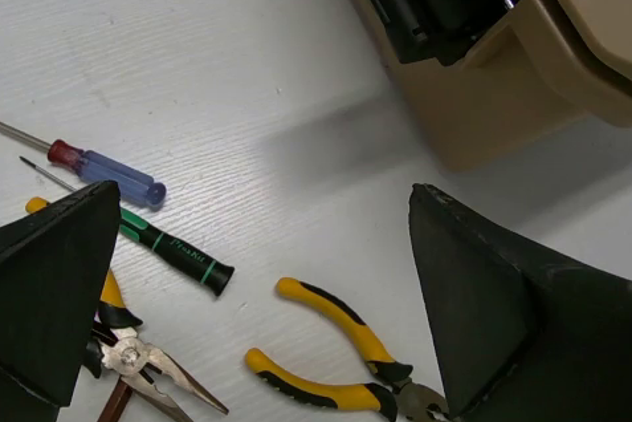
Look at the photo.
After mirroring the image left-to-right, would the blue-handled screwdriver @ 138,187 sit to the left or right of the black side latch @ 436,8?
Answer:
right
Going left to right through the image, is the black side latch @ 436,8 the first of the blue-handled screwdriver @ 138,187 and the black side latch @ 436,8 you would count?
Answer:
no
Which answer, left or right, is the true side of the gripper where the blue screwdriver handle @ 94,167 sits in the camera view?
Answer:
left
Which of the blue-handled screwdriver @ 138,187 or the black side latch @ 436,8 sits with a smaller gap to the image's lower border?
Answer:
the blue-handled screwdriver
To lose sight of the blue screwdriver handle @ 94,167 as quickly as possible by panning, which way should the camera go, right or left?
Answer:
right
